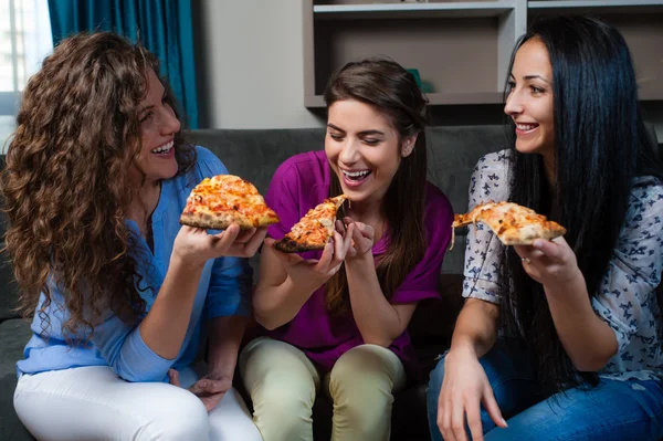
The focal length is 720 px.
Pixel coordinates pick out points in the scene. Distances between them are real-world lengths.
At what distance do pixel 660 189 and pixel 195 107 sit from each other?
2.15 metres

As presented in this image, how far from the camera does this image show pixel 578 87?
1.46 meters

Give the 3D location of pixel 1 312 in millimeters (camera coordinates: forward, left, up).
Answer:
(2443, 1113, -310)

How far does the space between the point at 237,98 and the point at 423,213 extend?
5.80 ft

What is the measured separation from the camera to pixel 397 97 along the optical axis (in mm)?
1788

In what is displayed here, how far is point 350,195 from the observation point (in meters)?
1.77

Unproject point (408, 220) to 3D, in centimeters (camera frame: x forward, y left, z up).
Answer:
(186, -20, 0)

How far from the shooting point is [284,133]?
8.55 feet

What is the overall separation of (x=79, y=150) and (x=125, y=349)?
0.42 metres

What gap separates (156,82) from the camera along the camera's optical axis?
1.60 m

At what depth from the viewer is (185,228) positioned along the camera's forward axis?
4.54 feet

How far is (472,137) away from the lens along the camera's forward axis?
2.61m

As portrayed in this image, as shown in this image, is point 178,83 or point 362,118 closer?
point 362,118

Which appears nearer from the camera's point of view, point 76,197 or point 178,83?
point 76,197

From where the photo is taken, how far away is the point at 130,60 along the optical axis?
1.53 metres

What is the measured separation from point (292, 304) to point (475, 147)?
3.96ft

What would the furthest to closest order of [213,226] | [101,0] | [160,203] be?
[101,0]
[160,203]
[213,226]

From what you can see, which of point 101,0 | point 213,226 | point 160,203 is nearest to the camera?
point 213,226

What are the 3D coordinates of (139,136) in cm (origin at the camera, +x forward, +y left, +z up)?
(153, 40, 18)

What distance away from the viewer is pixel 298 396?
1.61m

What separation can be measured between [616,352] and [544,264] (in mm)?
324

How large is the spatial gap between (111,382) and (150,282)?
0.78ft

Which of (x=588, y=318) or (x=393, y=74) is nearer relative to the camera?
(x=588, y=318)
